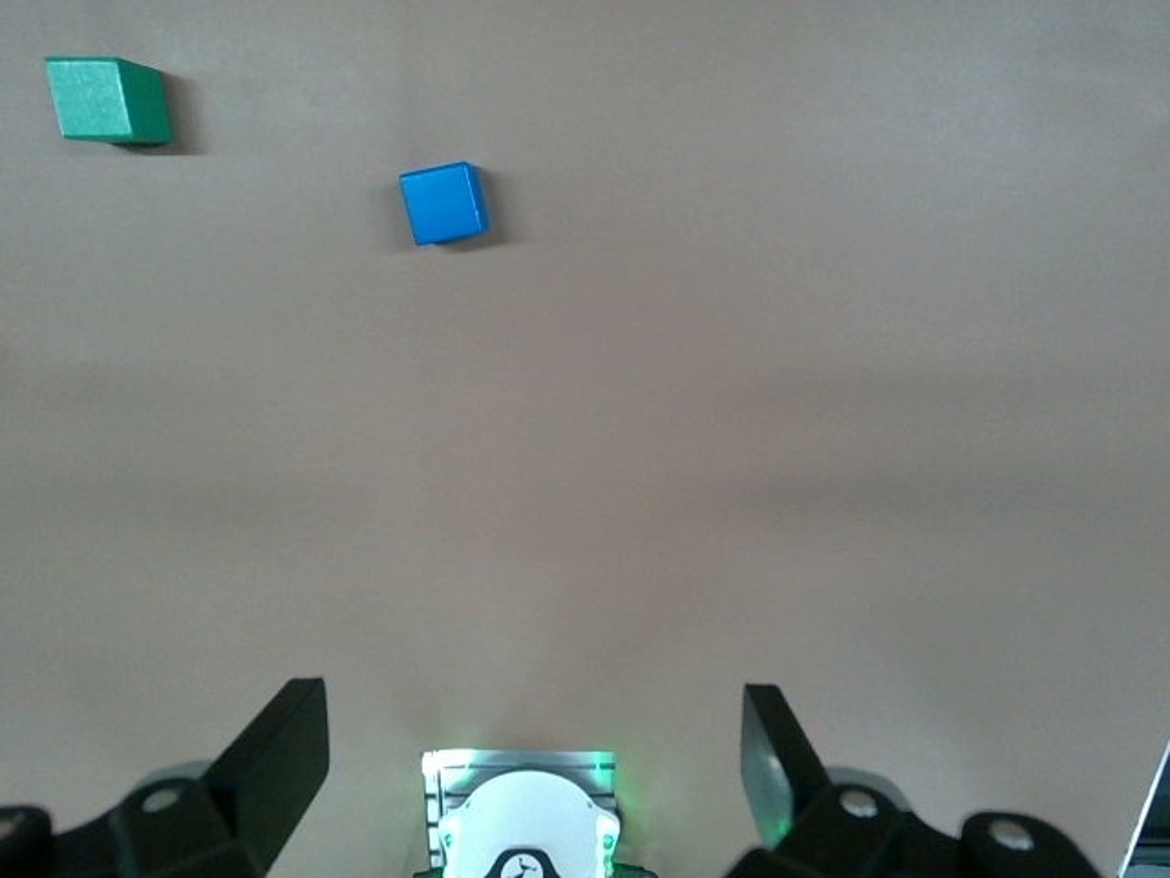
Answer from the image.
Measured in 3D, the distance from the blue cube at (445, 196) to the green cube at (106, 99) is 23.3 cm.
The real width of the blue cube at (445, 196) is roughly 5.4 cm.
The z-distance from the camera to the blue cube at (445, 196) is 50.0 cm.
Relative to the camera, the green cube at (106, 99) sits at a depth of 47.4 cm.
